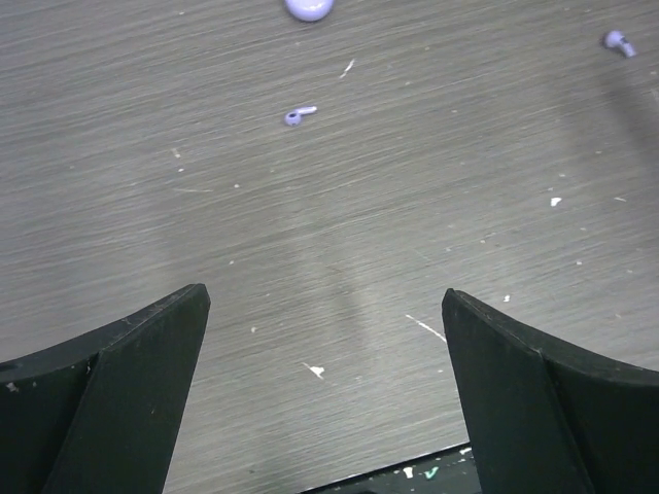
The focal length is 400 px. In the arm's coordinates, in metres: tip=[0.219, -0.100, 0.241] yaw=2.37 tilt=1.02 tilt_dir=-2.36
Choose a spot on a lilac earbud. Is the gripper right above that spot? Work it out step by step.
Lilac earbud: at (614, 40)
Going straight down, the gripper lands at: (321, 301)
Offset right in the image: about 0.287 m
Offset up in the image: about 0.257 m
Image right, in the arm's axes = (cos(yaw), sin(yaw)) = (cos(2.37), sin(2.37)) = (-0.717, 0.697)
Image up, in the arm's axes = (-sin(yaw), cos(yaw)) = (-0.697, -0.717)
Move = offset right * image right + offset up * image up = 0.287 * (-0.717, 0.697) + 0.257 * (-0.697, -0.717) = (-0.385, 0.016) m
New position = tip + move = (0.219, -0.100) + (-0.385, 0.016) = (-0.166, -0.084) m
Distance to move = sqrt((-0.385)^2 + 0.016^2) = 0.385 m
Lined up (within 0.02 m)? 0.385 >= 0.02, so no
